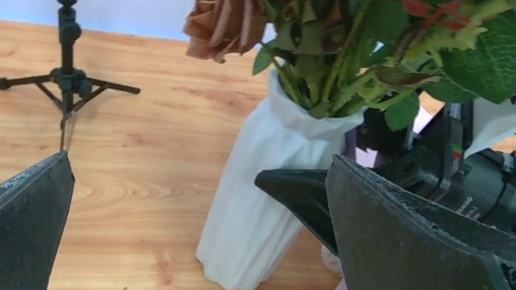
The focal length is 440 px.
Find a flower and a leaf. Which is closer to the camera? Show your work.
Flower: at (227, 21), depth ≈ 21.4 cm
Leaf: at (400, 114), depth ≈ 28.2 cm
Comparison: 21.4 < 28.2
Closer: flower
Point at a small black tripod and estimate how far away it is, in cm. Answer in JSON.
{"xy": [77, 85], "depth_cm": 52.1}
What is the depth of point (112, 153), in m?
0.538
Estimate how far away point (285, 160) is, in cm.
31.1
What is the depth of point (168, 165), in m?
0.538
